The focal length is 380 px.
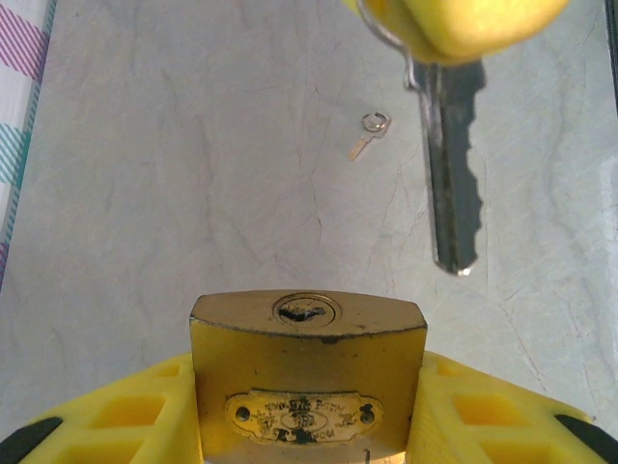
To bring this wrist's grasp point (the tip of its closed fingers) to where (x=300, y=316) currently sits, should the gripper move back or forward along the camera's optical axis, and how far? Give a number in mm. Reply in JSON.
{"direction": "back", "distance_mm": 17}

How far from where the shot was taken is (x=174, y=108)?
1.510 ft

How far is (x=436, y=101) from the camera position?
337mm

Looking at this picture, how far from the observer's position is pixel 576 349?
0.867 feet

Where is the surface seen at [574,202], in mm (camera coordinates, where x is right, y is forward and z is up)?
(203, 282, 23)

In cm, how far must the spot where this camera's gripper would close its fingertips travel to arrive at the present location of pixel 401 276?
24.1

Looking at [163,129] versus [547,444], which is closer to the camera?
[547,444]

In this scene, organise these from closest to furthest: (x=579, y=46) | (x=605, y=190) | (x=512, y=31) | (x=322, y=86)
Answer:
(x=512, y=31) < (x=605, y=190) < (x=579, y=46) < (x=322, y=86)

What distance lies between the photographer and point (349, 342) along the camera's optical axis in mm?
69

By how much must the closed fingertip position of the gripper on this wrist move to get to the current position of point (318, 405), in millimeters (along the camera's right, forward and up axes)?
(2, -26, 5)

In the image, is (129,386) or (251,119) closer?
(129,386)

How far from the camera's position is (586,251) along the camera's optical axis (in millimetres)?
273

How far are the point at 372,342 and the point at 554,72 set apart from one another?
33.8 cm

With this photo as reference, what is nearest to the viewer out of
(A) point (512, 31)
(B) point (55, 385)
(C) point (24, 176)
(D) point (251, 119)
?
(A) point (512, 31)

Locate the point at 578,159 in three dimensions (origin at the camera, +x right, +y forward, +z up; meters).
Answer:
(0.210, 0.286, 0.056)

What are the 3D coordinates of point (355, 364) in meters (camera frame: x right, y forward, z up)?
(0.010, 0.071, -0.025)

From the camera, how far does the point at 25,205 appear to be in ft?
1.765

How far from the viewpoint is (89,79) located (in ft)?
1.762

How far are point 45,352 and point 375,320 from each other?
53.0 cm

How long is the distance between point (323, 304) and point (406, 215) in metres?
0.265

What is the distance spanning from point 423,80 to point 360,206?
12.9 cm

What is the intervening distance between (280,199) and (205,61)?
8.42 inches

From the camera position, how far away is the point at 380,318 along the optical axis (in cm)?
7.5

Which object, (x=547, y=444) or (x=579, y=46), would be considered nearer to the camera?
(x=547, y=444)

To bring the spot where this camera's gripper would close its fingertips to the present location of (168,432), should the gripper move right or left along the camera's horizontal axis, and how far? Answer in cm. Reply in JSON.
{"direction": "left", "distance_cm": 2.2}

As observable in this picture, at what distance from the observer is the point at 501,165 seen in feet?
1.005

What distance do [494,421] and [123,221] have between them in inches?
18.39
